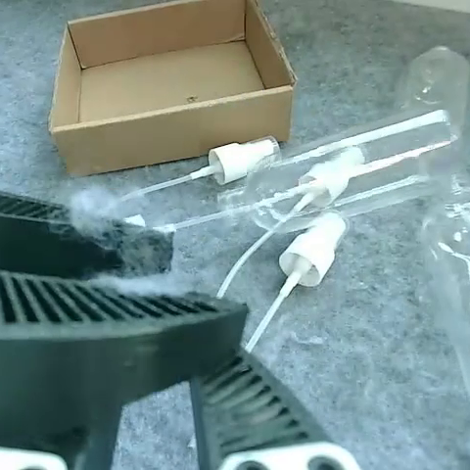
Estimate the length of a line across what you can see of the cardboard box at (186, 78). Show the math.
True span: about 15.5 cm
Opposite edges: (52, 103), (286, 60)
Span in pixels = sqrt((286 - 52)^2 + (103 - 60)^2) = 238 px
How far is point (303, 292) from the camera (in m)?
0.222
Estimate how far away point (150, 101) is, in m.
0.345
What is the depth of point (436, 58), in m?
0.331
